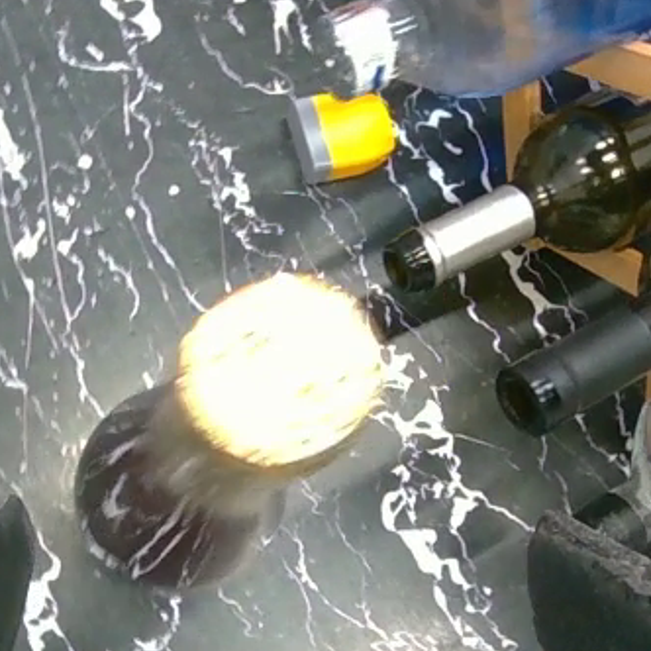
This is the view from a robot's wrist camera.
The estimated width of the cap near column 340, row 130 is 6cm.
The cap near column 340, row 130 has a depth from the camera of 46cm.
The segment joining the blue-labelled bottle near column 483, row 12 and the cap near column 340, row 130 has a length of 15cm.
